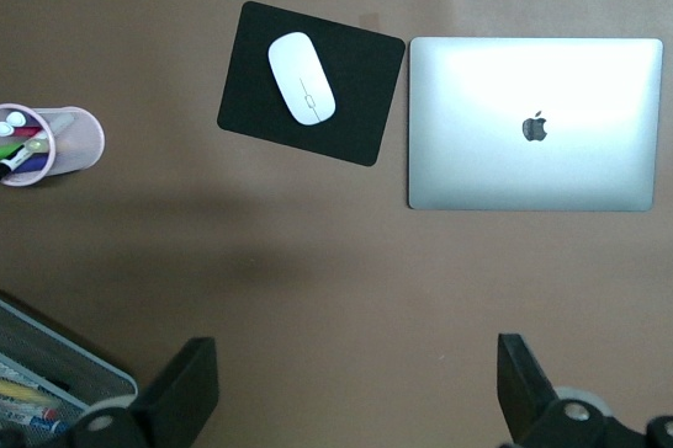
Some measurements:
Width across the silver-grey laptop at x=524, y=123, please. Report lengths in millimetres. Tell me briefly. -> Just about 209 mm.
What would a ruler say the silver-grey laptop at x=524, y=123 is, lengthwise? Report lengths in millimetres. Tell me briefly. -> Maybe 301 mm.
